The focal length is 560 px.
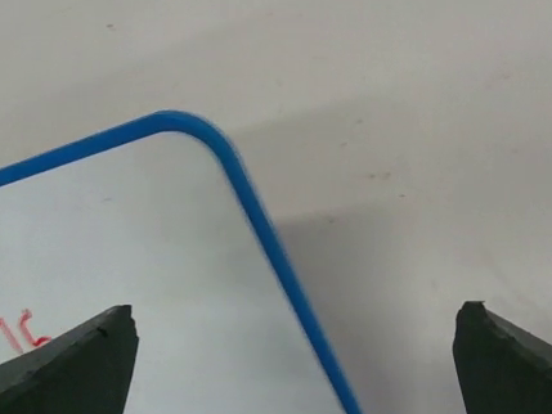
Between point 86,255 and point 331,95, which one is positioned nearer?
point 86,255

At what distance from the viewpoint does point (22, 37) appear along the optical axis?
53.1 centimetres

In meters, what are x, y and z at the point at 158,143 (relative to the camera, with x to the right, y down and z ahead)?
(-0.037, -0.020, 0.179)

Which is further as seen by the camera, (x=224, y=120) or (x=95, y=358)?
(x=224, y=120)

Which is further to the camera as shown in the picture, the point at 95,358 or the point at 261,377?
the point at 261,377

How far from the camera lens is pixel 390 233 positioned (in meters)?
0.31

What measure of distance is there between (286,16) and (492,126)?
165 mm

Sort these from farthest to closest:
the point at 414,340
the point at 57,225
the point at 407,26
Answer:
1. the point at 407,26
2. the point at 414,340
3. the point at 57,225

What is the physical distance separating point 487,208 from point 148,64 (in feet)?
0.92

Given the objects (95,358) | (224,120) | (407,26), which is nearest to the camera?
(95,358)

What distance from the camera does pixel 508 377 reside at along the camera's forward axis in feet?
0.35

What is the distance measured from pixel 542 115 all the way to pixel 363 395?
0.579ft

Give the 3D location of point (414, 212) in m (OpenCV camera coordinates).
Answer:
(0.078, 0.004, 0.308)

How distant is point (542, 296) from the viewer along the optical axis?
265 mm

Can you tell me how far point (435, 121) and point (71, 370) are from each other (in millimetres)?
260

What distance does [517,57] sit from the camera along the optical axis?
0.997ft

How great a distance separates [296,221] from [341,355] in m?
0.09

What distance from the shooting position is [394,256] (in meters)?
0.31

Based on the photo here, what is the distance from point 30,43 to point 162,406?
398mm

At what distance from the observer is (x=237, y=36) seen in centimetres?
40.5

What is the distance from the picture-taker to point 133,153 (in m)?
0.18

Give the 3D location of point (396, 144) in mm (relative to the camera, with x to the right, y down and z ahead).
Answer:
(71, -36, 324)

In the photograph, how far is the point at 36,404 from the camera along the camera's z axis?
93mm
